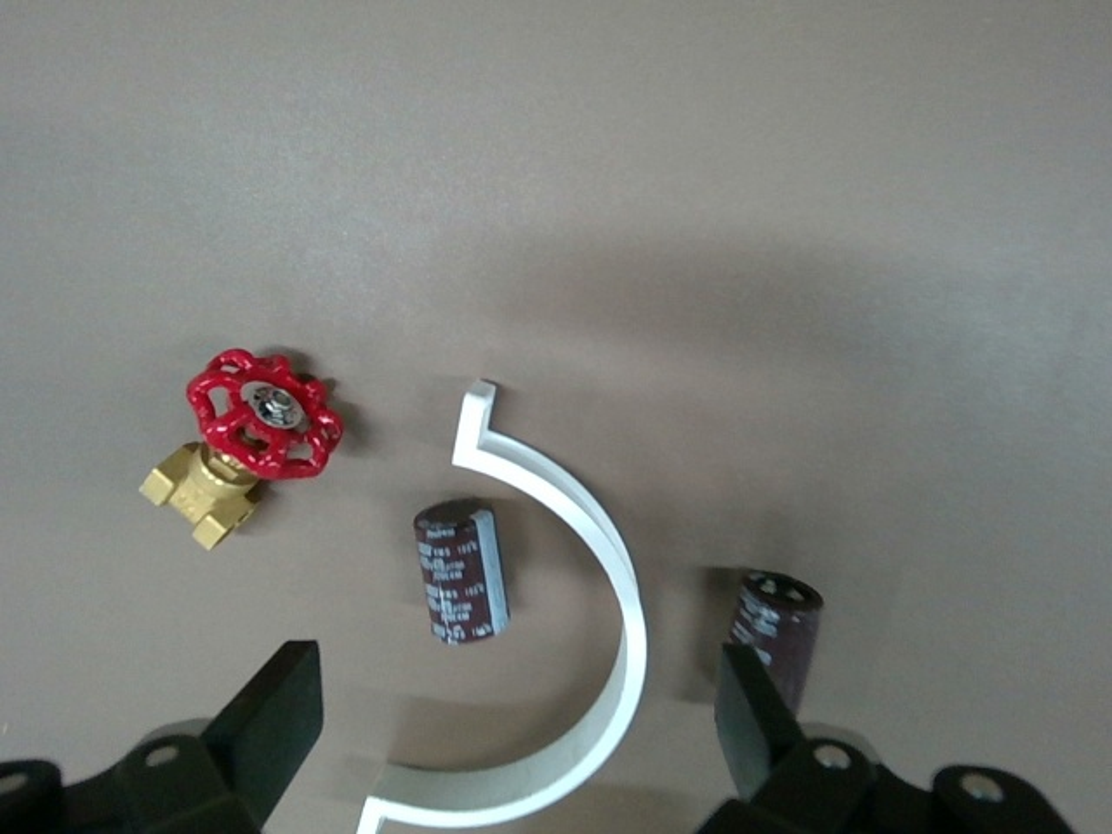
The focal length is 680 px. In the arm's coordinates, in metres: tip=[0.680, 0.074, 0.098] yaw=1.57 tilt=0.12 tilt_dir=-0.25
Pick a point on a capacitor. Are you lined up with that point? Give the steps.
Capacitor: pixel (457, 537)
Going straight down, the gripper lands at: (542, 532)
Offset right in the image ~ -0.028 m
Offset up in the image ~ 0.009 m
Image right, in the arm's axes = (cos(yaw), sin(yaw)) = (cos(1.57), sin(1.57)) = (0.001, 1.000)
Image up, in the arm's axes = (-sin(yaw), cos(yaw)) = (-1.000, 0.001)
Move = offset right * image right + offset up * image up = -0.028 * (0.001, 1.000) + 0.009 * (-1.000, 0.001) = (-0.009, -0.028) m
Goal = tip + move = (0.680, 0.074) + (-0.009, -0.028) = (0.671, 0.046) m
Length of the move = sqrt((-0.009)**2 + (-0.028)**2) = 0.029 m
Lined up (within 0.02 m)? 0.029 >= 0.02, so no
